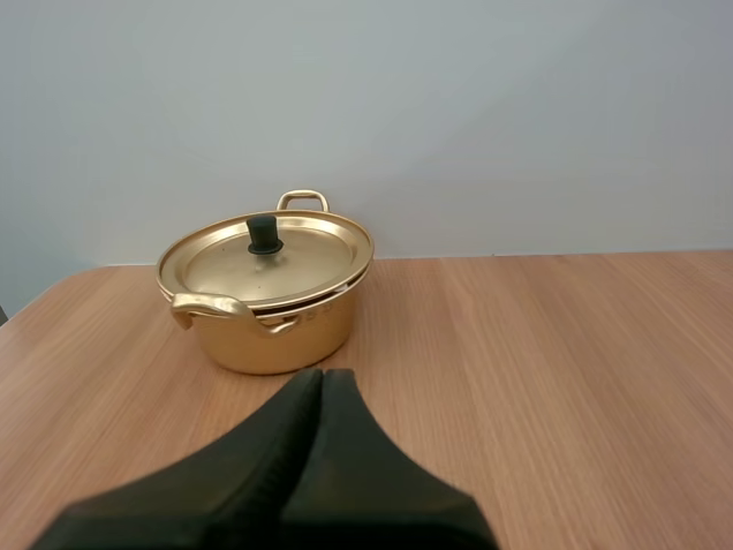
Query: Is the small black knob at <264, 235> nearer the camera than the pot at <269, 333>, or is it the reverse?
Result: the pot
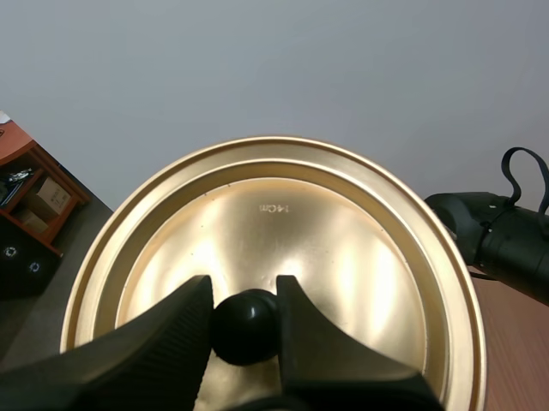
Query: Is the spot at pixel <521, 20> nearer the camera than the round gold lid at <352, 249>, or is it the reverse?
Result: the round gold lid at <352, 249>
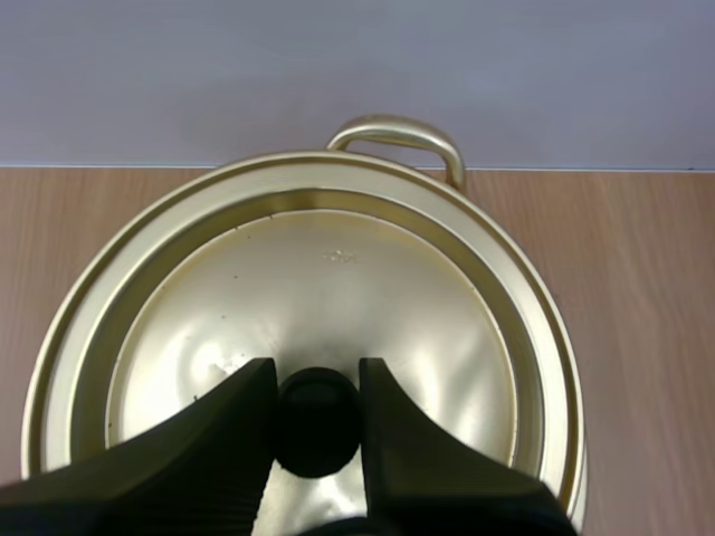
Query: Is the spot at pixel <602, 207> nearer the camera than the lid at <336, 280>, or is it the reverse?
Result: the lid at <336, 280>
